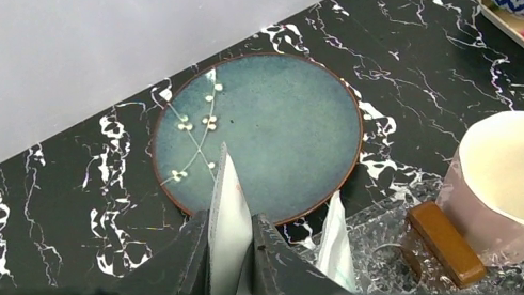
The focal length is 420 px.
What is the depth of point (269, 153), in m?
0.423
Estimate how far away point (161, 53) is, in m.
0.489
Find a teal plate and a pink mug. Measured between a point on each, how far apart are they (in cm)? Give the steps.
Teal plate: at (285, 117), depth ~ 44.1 cm
Pink mug: at (508, 191), depth ~ 26.6 cm
Offset in the image plane ~ 14.2 cm
Depth offset = 44.1 - 26.6 = 17.5 cm
Straight-line distance = sqrt(offset in the image plane**2 + depth offset**2) = sqrt(14.2**2 + 17.5**2) = 22.5 cm
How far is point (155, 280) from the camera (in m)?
0.084
